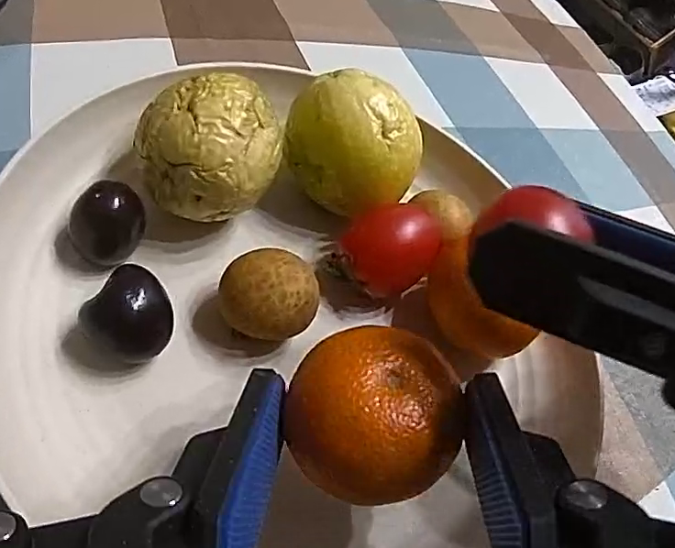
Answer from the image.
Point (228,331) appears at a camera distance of 193 millimetres.
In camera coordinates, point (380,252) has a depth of 204 millimetres.
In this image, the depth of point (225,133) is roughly 176 millimetres.
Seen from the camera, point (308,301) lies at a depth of 182 millimetres.
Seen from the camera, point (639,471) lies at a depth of 221 millimetres.
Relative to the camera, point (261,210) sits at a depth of 224 millimetres.
